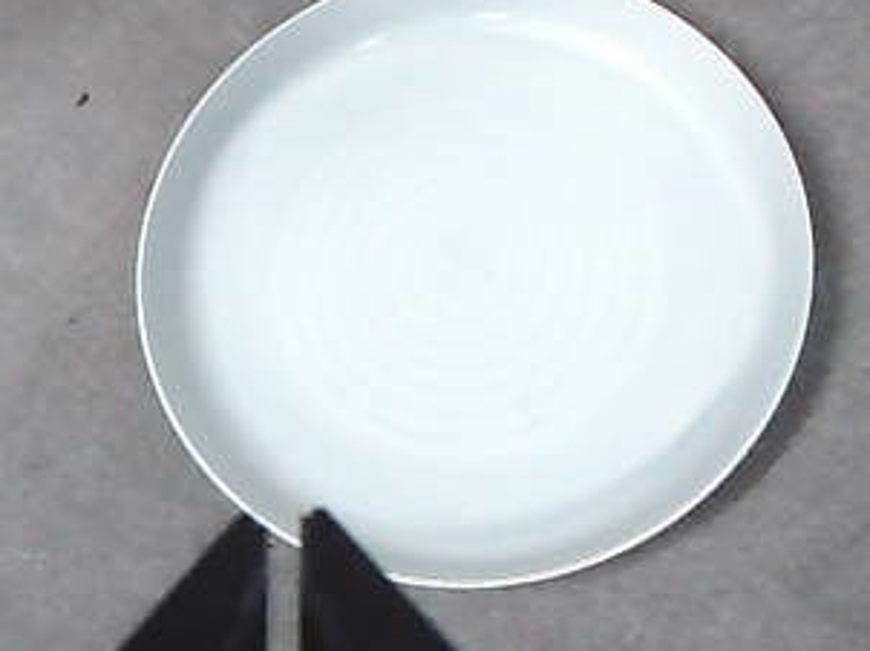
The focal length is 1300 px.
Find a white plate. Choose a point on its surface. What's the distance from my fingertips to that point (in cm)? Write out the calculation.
Where the fingertips would meet: pixel (286, 555), depth ~ 12.3 cm
White plate: pixel (476, 269), depth ~ 37.3 cm
Forward = object depth - fingertip depth = 37.3 - 12.3 = 25.0 cm
Right of the fingertips ~ 5.7 cm
Down from the fingertips ~ -2.2 cm
Distance = sqrt(forward**2 + right**2 + down**2) = sqrt(25.0**2 + 5.7**2 + (-2.2)**2) = 25.7 cm
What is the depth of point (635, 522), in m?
0.327
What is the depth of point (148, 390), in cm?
38.6
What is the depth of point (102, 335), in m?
0.396
